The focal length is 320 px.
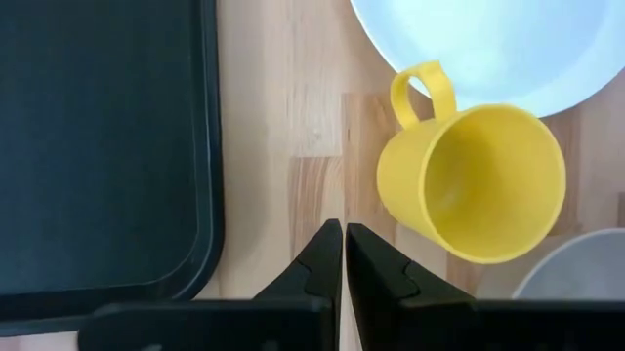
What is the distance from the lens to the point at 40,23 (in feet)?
0.757

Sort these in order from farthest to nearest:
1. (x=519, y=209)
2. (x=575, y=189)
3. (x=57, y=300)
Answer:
(x=575, y=189), (x=57, y=300), (x=519, y=209)

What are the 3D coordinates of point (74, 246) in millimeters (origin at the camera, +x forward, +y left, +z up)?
(229, 177, -50)

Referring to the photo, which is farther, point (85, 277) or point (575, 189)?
point (575, 189)

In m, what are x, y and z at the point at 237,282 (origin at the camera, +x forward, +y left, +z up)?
(0.246, 0.060, -0.081)

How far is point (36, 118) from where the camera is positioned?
8.94 inches

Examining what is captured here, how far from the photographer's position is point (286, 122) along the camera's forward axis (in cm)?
25.5

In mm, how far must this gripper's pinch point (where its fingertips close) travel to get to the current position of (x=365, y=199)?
158

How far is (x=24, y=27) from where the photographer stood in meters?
0.229

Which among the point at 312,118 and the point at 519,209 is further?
the point at 312,118

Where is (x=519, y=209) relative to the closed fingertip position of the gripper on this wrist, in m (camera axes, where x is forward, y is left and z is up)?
(0.081, -0.113, 0.000)

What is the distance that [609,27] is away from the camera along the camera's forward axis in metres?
0.275

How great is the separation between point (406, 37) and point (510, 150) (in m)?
0.133

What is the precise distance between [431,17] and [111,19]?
26.2cm

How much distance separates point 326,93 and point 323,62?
25 mm

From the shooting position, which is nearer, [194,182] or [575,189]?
[194,182]

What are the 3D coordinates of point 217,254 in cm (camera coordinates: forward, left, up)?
(22.4, 7.0, -5.4)

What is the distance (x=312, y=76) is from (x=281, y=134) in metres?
0.055

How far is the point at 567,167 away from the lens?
0.295m

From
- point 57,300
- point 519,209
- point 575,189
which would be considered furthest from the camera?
point 575,189

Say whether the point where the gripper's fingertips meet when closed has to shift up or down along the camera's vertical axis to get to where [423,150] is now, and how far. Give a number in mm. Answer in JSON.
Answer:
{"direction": "up", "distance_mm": 34}

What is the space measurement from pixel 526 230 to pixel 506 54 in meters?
0.184

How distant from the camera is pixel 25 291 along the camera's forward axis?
225 millimetres

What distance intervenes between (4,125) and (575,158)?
476 mm

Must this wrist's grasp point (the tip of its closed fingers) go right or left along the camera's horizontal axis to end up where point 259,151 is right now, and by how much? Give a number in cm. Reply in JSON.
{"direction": "left", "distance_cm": 5.5}

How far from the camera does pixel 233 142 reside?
248 millimetres

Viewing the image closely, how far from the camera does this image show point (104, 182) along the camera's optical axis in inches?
9.18
